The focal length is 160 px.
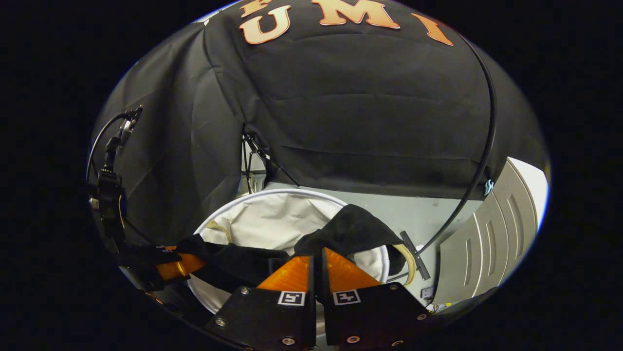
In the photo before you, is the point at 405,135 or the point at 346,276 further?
the point at 405,135

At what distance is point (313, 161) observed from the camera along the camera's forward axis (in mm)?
1002

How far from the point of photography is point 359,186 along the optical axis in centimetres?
103.9

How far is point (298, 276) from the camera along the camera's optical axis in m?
0.092

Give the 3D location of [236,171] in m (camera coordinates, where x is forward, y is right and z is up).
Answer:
(0.911, -0.495, 0.055)

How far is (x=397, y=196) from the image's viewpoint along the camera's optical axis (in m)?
1.004

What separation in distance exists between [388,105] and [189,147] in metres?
1.036

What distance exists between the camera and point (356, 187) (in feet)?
3.450

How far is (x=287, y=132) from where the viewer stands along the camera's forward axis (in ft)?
2.919

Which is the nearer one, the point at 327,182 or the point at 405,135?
the point at 405,135

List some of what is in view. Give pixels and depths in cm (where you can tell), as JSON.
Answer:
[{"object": "grey floor", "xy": [423, 214], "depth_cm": 87.5}, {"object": "open white laundry hamper", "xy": [272, 222]}]

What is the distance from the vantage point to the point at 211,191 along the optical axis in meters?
0.798

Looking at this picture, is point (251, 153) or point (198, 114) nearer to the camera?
point (198, 114)

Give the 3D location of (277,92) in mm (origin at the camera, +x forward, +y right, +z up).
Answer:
(693, -192, 520)

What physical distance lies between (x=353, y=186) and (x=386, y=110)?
2.041 ft

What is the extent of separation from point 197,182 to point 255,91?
26.68 inches

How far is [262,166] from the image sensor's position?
1.152 metres

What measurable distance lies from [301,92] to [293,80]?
0.284 ft
